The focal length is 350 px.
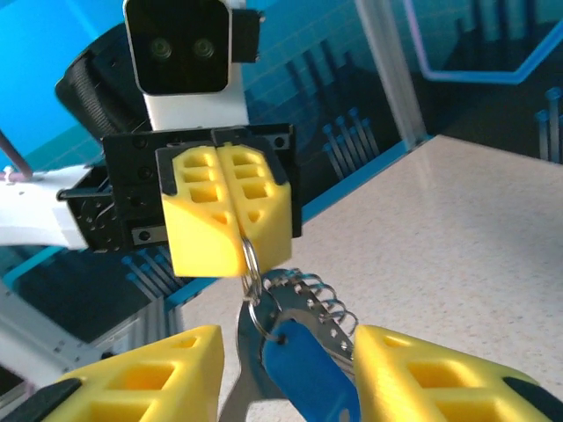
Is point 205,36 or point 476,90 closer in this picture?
point 205,36

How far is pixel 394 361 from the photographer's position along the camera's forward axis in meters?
0.069

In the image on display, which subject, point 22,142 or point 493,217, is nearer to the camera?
point 493,217

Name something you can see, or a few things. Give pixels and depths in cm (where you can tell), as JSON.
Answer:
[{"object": "key", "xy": [308, 374], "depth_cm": 12.4}, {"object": "speckled counter", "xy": [475, 229], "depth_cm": 53.8}, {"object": "keyring", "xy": [251, 264]}]

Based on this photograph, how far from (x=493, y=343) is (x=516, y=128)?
1.292ft

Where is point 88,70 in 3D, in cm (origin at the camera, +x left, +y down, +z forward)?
(12.0, -8.9, 21.0)

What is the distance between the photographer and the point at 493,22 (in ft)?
1.722

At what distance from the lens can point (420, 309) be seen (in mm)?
476

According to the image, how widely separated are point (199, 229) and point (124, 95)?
0.484ft

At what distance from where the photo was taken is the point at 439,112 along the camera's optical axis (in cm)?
75.2

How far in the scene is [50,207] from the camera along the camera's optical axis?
0.261 meters

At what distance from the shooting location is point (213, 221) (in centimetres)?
11.8

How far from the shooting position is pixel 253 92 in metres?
0.713

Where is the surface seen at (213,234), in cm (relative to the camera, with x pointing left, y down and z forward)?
(2.3, 0.7, 11.6)

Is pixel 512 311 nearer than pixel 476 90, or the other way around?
pixel 512 311

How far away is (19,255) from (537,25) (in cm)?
96.3

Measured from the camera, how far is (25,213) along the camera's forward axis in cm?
26.9

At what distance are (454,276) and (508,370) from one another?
474 mm
